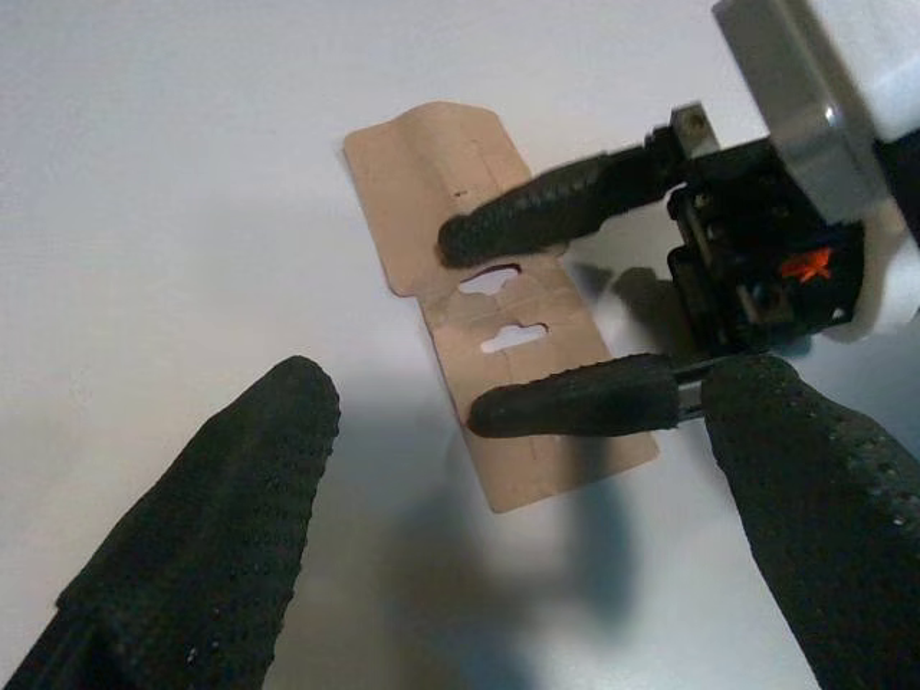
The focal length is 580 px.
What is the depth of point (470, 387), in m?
0.178
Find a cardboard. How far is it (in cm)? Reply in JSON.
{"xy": [426, 166], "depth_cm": 21.8}
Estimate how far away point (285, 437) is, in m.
0.080
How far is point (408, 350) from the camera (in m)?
0.185
